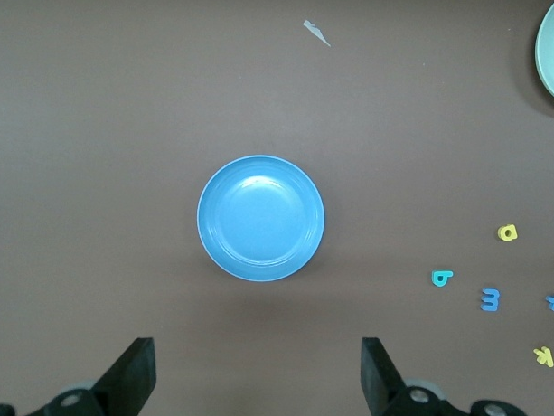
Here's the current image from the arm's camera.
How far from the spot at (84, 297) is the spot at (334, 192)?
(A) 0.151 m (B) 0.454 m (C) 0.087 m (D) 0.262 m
B
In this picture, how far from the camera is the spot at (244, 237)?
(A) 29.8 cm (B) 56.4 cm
B
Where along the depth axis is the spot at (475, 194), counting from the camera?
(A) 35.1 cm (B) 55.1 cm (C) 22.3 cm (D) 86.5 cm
B
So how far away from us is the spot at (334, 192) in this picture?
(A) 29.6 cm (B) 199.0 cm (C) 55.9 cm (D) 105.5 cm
C
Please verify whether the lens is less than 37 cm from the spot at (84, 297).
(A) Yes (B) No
B
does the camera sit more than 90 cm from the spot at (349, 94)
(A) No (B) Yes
A
